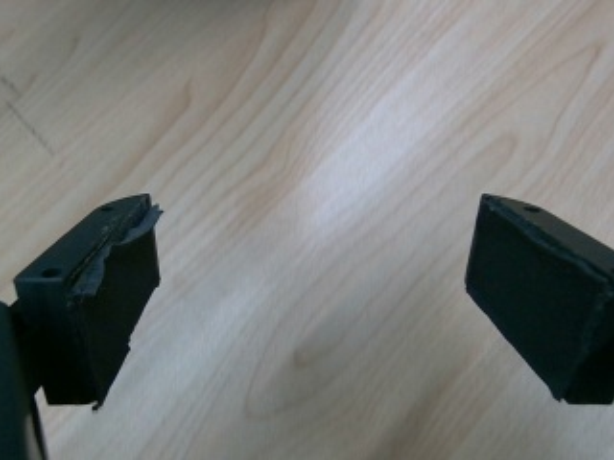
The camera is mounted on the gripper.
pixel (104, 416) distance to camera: 137 mm.
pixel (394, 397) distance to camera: 121 mm.
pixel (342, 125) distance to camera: 165 mm.
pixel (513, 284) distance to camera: 88 mm.
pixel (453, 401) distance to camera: 117 mm.
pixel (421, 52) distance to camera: 171 mm.
